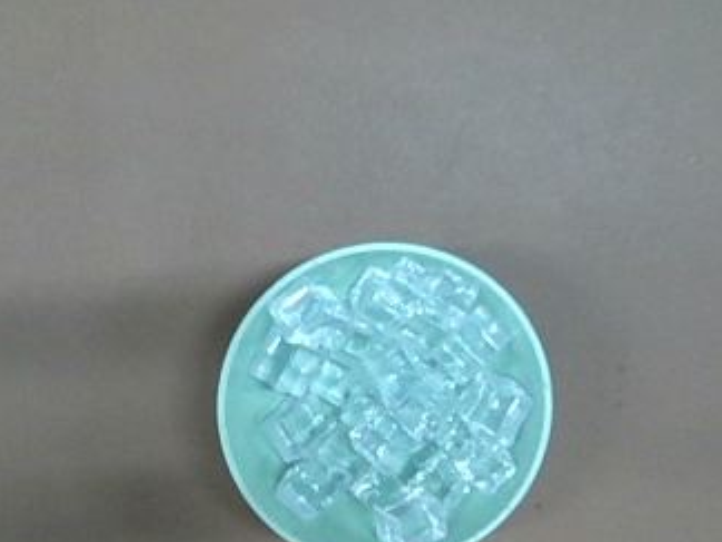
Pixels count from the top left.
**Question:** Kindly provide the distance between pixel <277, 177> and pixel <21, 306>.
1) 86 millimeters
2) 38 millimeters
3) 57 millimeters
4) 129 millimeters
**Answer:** 4

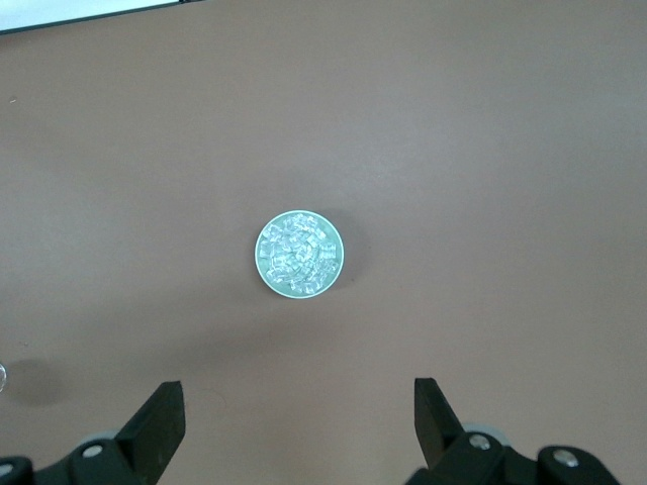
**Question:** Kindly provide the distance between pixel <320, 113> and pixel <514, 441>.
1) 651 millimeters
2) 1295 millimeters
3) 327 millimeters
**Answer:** 1

